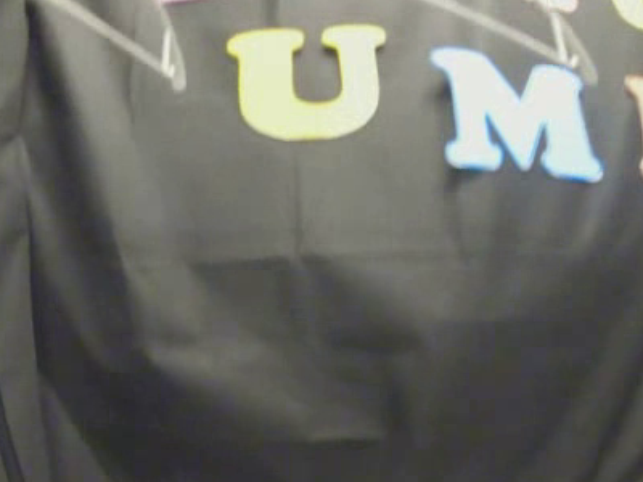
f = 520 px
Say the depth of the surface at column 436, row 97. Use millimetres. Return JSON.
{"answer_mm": 933}
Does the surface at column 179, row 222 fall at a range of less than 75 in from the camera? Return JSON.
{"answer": true}
